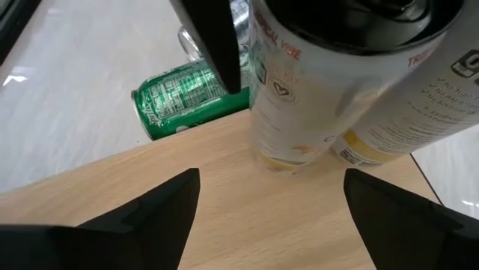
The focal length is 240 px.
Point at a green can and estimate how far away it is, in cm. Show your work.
Position in the image: (182, 100)
Edges: (185, 64), (205, 121)
Apparent span = √((205 − 185)² + (121 − 64)²) = 60 px
Actual span ≈ 5.5 cm
Distance from the camera = focal length × actual span / apparent span = 240 × 5.5 / 60 = 22.0 cm
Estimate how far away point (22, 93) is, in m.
0.287
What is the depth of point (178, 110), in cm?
21.3
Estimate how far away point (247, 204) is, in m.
0.194
